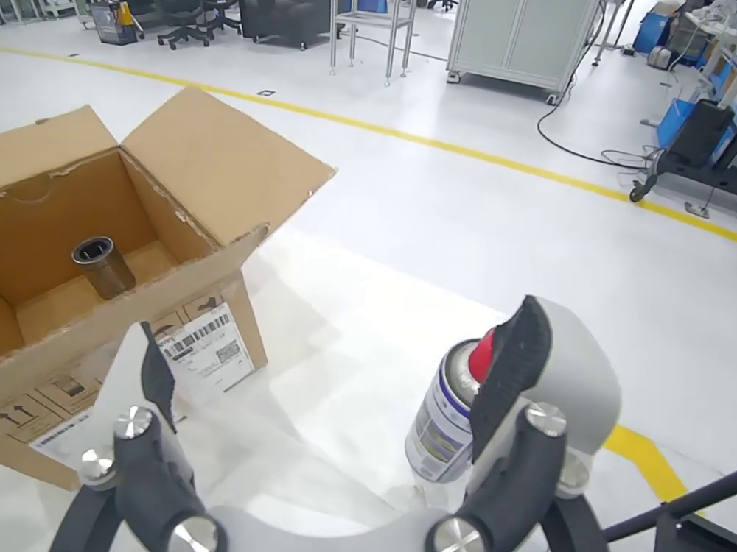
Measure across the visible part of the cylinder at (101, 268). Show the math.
Real span ≈ 4.8 cm
Edges: (87, 277), (121, 256)
Span in the image = √((121 - 87)² + (277 - 256)²) = 40 px
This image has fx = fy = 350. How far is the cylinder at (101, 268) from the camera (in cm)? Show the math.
Distance = focal length · real span / span in the image = 350 · 4.8 / 40 = 42.0 cm
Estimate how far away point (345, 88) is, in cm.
292.4
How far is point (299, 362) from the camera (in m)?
0.43
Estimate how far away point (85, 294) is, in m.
0.49
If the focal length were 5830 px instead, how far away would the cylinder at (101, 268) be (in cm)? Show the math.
Distance = focal length · real span / span in the image = 5830 · 4.8 / 40 = 699.6 cm
